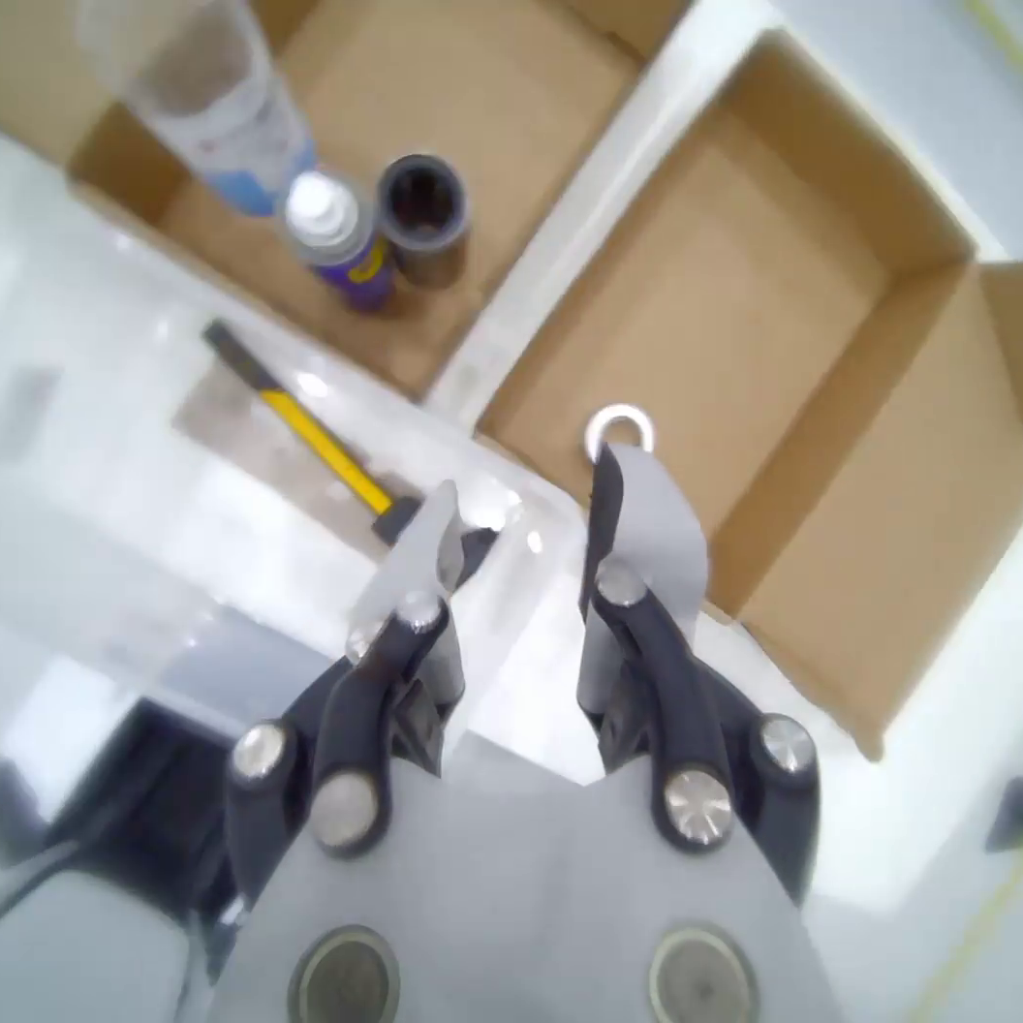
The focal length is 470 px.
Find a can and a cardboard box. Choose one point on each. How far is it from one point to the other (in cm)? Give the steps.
Can: pixel (327, 222), depth: about 20.1 cm
Cardboard box: pixel (861, 403), depth: about 31.7 cm
Offset across the image: about 32.8 cm
Depth offset = 31.7 - 20.1 = 11.6 cm
Straight-line distance = sqrt(offset across the image^2 + depth offset^2) = sqrt(32.8^2 + 11.6^2) = 34.8 cm
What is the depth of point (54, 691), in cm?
31.9
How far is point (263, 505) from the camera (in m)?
0.32
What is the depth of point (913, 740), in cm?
43.2
